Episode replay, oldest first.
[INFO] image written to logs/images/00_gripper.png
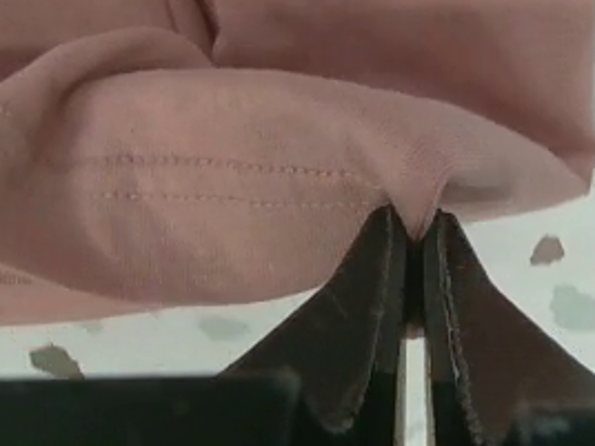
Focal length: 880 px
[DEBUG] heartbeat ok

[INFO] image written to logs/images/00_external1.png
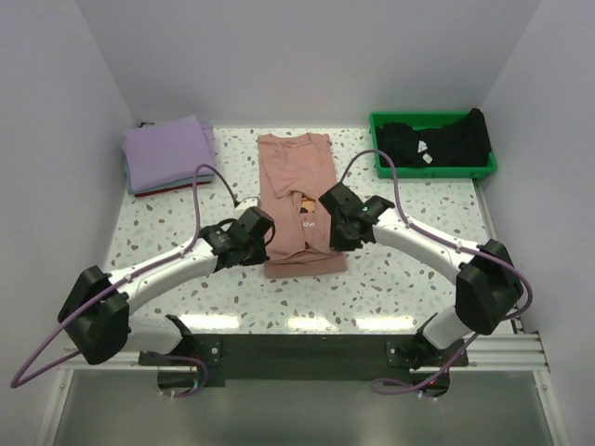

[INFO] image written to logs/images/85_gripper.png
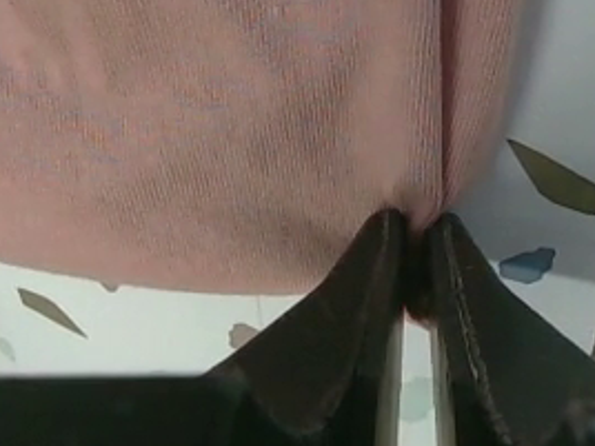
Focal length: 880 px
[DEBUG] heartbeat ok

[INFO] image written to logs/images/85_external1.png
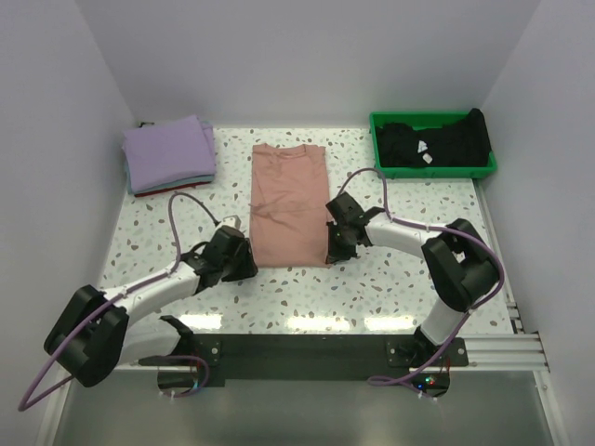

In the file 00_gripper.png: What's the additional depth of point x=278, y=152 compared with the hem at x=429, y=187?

The gap is 2.4 cm.

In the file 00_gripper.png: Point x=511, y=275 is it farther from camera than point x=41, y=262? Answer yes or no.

Yes

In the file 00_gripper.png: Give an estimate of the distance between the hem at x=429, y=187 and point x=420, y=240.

Approximately 1.4 cm.

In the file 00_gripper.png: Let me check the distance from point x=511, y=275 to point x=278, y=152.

Straight line: 11.0 cm.

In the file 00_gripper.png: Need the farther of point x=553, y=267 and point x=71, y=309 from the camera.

Probably point x=553, y=267.

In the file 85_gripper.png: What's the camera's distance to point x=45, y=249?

I'd estimate 19.0 cm.

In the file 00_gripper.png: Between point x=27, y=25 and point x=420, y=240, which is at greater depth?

Point x=27, y=25 is deeper.

